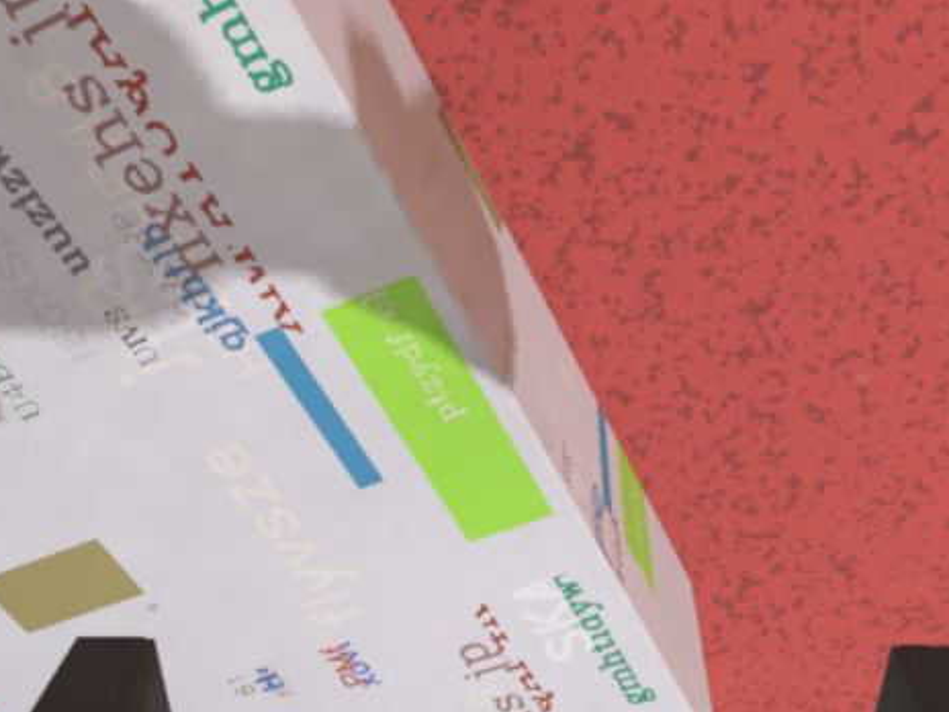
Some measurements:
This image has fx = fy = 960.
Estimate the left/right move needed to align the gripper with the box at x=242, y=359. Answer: Left: 4.3cm.
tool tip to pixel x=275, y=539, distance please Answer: ~6.1cm.
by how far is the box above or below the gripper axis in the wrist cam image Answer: Up: 2.5cm.
